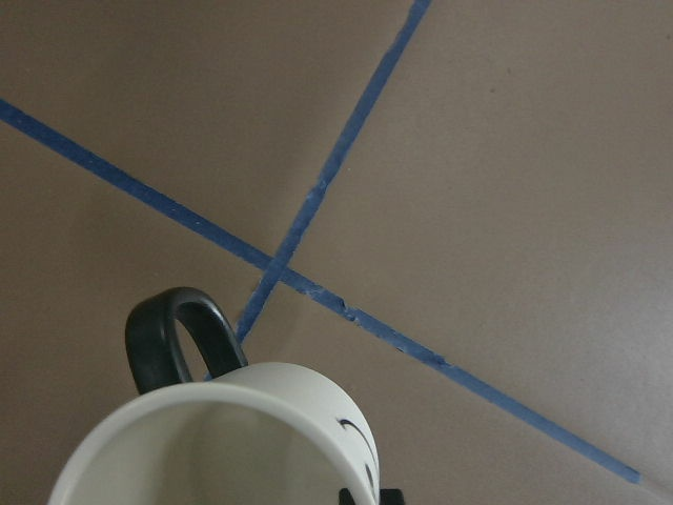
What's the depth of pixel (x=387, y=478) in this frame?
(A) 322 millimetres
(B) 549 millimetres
A
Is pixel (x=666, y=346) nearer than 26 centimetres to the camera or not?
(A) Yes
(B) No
B
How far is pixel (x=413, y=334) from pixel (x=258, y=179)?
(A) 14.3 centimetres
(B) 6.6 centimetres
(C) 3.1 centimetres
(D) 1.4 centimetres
A
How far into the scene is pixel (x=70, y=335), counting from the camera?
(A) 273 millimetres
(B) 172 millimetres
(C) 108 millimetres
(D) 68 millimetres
A
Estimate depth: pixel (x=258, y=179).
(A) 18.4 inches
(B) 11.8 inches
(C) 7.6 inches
B
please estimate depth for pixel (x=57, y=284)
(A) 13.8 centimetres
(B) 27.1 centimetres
B
